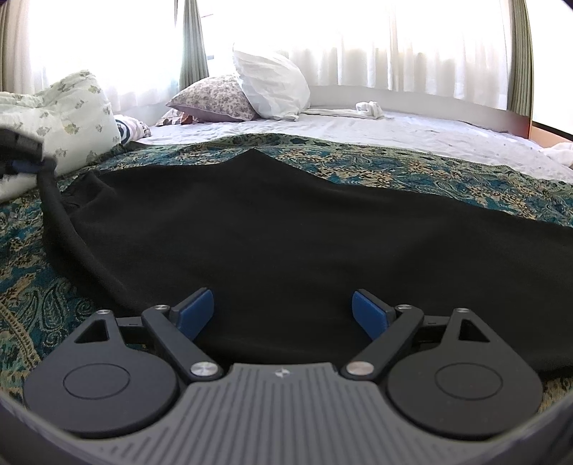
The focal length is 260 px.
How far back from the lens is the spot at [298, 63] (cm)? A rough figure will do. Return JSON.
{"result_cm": 147}
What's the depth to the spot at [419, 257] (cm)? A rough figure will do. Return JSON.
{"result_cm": 19}
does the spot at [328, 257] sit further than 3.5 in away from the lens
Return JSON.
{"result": true}
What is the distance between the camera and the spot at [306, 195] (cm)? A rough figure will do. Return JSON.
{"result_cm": 25}
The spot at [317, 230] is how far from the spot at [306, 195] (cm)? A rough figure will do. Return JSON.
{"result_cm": 6}
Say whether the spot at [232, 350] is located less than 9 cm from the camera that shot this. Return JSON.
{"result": false}
